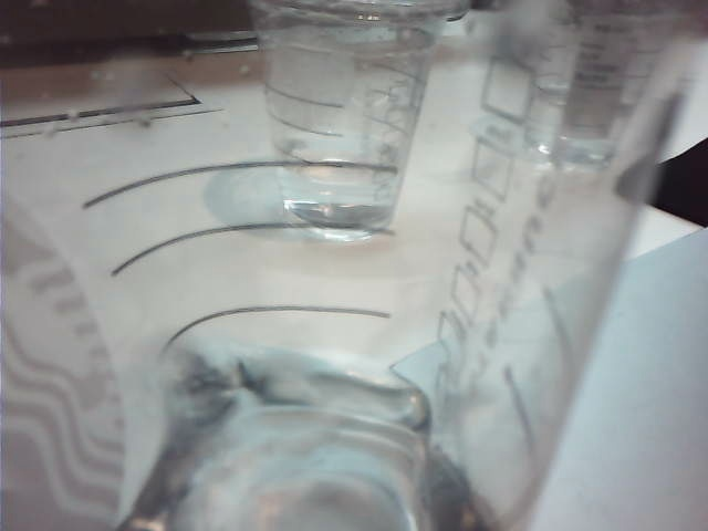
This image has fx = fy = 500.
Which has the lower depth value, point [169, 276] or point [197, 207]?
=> Point [169, 276].
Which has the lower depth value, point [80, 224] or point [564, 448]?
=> Point [564, 448].
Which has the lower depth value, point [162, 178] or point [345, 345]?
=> Point [345, 345].
